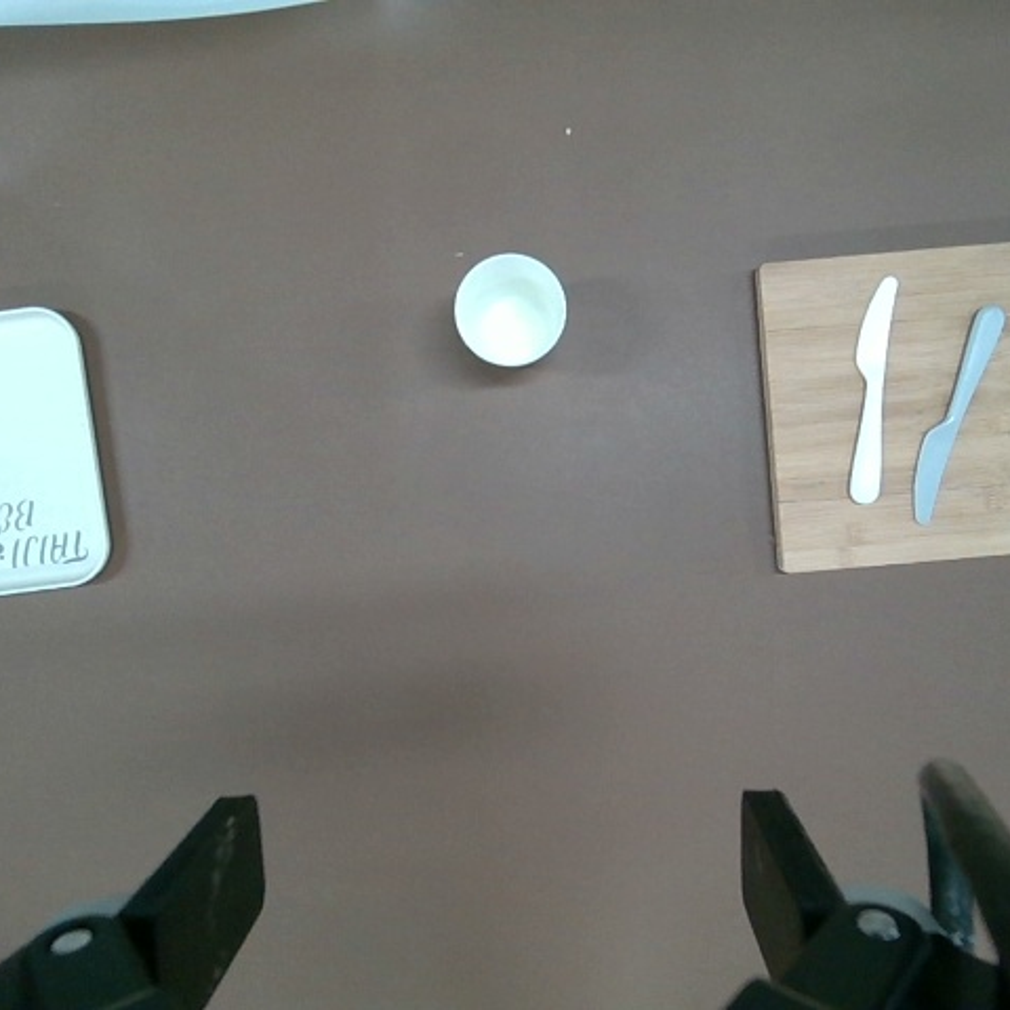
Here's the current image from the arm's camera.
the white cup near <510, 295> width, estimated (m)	0.078
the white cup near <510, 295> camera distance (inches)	23.6
